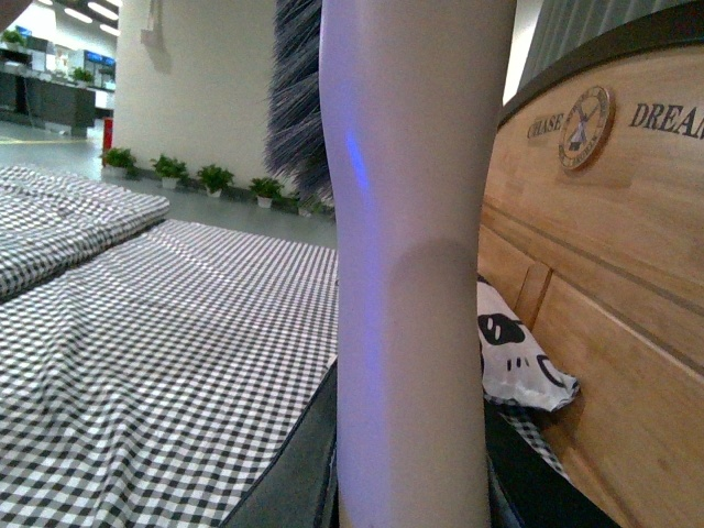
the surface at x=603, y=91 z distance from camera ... 30.6 inches.
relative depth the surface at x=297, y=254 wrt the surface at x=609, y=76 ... 28.0 inches.
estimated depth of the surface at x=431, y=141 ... 2.8 inches.
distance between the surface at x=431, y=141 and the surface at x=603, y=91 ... 34.8 inches.
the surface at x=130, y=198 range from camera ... 57.4 inches.
